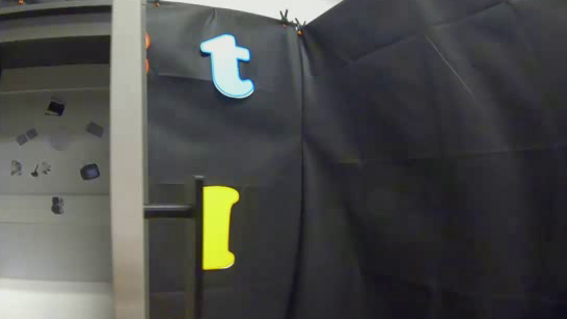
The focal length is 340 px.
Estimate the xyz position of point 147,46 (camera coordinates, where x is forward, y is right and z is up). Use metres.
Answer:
(1.019, -0.420, 0.445)

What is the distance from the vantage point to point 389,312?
87.7cm

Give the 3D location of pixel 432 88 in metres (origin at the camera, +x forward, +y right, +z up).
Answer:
(0.813, 0.405, 0.204)

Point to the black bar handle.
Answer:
(197, 250)

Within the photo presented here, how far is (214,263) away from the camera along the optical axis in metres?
1.030

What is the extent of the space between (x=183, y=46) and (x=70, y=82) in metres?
0.502

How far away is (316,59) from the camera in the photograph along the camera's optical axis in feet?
4.058

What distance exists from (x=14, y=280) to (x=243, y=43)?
1137mm

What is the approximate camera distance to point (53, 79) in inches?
25.50

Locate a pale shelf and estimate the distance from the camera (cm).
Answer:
[33, 304], 40.3 cm

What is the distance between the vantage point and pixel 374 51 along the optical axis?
983mm

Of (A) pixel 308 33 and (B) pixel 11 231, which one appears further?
(A) pixel 308 33

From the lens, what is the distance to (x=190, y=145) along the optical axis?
103.7 centimetres

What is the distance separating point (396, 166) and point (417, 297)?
40.4cm

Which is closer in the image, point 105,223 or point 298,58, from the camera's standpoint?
point 105,223

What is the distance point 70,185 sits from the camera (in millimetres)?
636

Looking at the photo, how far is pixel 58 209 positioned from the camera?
2.017 feet

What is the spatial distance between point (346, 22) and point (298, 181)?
65.1cm

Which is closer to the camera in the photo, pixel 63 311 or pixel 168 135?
pixel 63 311
